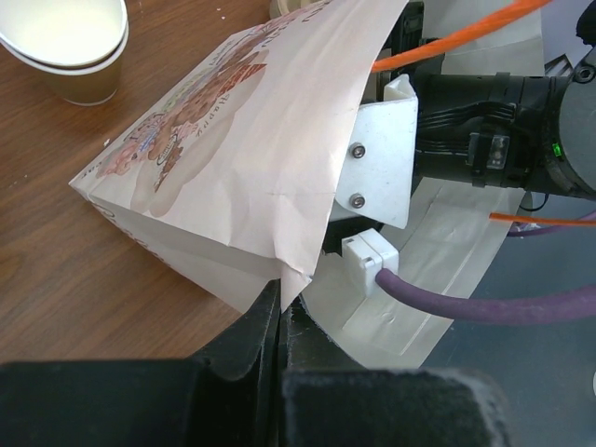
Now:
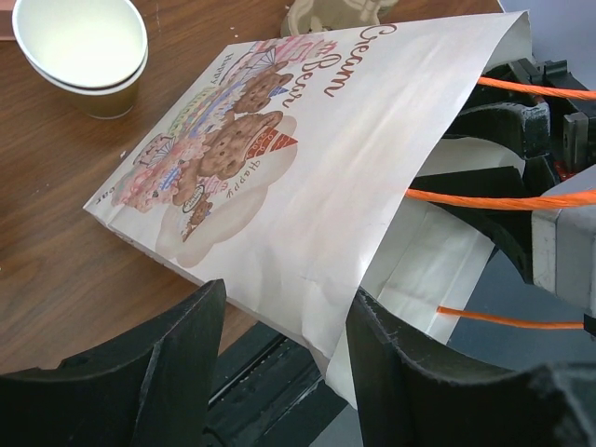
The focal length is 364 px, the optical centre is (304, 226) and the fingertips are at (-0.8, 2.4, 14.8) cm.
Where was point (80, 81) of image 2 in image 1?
[56, 59]
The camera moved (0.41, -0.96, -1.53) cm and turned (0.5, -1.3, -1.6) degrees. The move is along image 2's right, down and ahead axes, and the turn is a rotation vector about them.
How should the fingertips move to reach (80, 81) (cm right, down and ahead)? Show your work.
Match in image 1: (56, 59)
Lens distortion: small
With the camera's turn undone = (56, 59) rotated by (-0.5, 1.3, 1.6) degrees = (73, 59)
Shift in y = 59 - 81 = -22 px
Pixels from centre = 59 - 226 = -167 px
Depth = (focal length × move down - pixels from centre × move ahead) / shift = (364 × (-0.96) - (-167) × (-1.53)) / (-22) = (-349.44 - 255.51) / (-22) = -604.95 / (-22) = 27.5 cm
Right of the camera ≈ -17.1 cm
Down from the camera ≈ -11.1 cm
Offset = (right, down, depth) - fingertips = (-17.1, -11.1, 27.5) - (-0.8, 2.4, 14.8) = (-16.3, -13.5, 12.7) cm
Between the fingers? no
